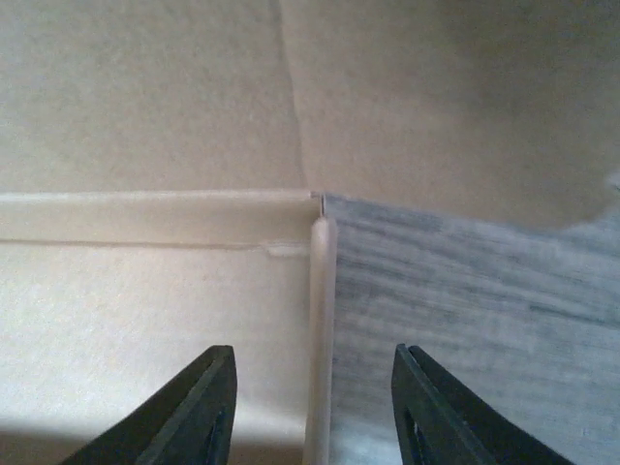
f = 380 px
> Less than 80 mm between the lens and point (470, 382)?
A. Yes
B. No
B
> Give me the depth of point (345, 106).
A. 249 mm
B. 439 mm
C. 141 mm
D. 80 mm
C
> what is distance of point (200, 201) to the camera
A. 138 mm
B. 354 mm
C. 222 mm
D. 567 mm
A
